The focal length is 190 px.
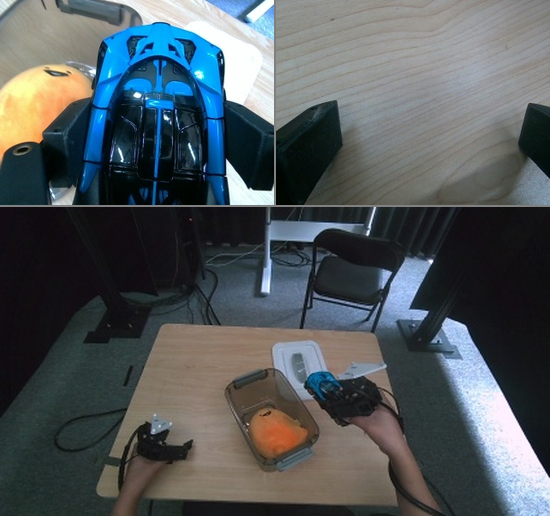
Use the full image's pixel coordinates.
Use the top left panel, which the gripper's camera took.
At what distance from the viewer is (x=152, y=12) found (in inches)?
16.95

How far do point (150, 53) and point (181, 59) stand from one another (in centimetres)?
1.5

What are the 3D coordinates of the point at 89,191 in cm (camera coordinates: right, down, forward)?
(-1.8, 3.4, 7.1)

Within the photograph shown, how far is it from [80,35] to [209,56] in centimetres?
34.9

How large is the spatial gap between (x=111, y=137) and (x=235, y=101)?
310 millimetres

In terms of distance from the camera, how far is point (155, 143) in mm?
80

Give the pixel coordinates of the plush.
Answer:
[27, 106]

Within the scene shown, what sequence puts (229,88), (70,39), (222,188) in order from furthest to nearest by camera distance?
(70,39) → (229,88) → (222,188)

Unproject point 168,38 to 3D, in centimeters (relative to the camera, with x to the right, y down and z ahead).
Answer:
(1.6, -3.3, 9.5)

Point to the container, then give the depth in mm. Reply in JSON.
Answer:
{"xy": [5, 38], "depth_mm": 369}

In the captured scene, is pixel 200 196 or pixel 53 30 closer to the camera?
pixel 200 196

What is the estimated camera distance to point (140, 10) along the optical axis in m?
0.43

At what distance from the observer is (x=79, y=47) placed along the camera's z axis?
14.52 inches

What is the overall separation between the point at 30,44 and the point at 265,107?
0.46 m

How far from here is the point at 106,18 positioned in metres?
0.26

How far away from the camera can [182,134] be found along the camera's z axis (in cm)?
8.3

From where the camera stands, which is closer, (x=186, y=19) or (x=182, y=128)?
(x=182, y=128)

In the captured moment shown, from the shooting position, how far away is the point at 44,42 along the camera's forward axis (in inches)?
14.56

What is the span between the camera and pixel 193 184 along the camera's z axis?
7.7 cm
